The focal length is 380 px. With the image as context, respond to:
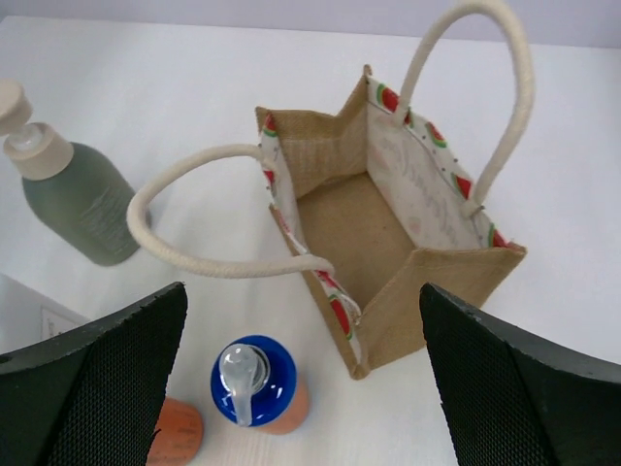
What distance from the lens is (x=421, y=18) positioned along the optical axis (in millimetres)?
585

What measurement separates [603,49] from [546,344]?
2.254 feet

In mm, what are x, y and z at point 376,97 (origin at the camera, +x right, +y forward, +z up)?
(61, 347, 127)

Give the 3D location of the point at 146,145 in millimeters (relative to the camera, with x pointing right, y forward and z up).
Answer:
(-228, 524, 126)

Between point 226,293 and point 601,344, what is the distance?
377mm

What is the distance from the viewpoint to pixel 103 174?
0.364 meters

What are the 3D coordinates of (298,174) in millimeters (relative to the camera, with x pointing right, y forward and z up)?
(-12, 392, 64)

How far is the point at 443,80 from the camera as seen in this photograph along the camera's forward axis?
0.557m

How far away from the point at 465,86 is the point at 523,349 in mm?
552

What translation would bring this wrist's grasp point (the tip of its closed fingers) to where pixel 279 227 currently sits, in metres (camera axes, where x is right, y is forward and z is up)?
(-0.032, 0.296, 0.030)

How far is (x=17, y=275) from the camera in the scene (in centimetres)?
43.4

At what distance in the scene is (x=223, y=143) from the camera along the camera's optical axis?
20.41 inches

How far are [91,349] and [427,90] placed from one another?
0.564 m

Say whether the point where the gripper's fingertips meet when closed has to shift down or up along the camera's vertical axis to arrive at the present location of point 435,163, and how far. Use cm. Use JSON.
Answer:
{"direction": "up", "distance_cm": 8.1}

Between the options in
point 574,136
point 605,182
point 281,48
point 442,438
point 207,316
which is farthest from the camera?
point 281,48

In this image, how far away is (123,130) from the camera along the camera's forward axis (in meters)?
0.540

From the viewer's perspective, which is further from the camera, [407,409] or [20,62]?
[20,62]

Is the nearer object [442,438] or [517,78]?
[517,78]

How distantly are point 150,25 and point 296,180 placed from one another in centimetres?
49.0

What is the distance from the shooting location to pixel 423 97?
21.29 inches

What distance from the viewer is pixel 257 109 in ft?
1.065

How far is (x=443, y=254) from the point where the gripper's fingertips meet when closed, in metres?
0.141

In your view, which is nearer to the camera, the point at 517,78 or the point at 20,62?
the point at 517,78

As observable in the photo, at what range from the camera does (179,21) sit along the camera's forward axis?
2.166ft

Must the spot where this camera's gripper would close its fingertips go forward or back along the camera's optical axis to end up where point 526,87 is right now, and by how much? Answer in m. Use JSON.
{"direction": "forward", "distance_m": 0.061}

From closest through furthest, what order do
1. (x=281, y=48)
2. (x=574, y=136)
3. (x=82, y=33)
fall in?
(x=574, y=136)
(x=281, y=48)
(x=82, y=33)

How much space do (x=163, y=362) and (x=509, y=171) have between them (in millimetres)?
471
